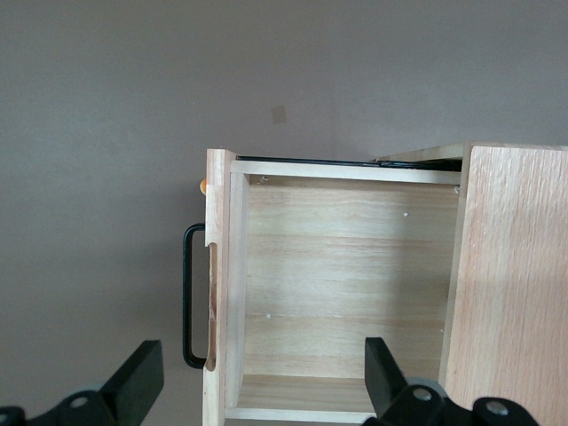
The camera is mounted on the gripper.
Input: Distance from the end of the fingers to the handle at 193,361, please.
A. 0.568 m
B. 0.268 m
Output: B
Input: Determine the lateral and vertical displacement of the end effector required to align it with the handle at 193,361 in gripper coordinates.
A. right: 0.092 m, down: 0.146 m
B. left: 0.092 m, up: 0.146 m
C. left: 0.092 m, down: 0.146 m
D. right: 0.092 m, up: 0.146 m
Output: C
